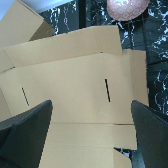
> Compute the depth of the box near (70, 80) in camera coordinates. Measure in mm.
348mm
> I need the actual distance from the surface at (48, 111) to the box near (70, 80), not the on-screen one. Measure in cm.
21.4cm
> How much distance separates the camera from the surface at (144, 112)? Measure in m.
0.109m
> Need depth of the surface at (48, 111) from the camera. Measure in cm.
13.7cm
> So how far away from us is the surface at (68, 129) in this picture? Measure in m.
0.392m
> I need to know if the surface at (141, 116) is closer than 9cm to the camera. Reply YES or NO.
NO
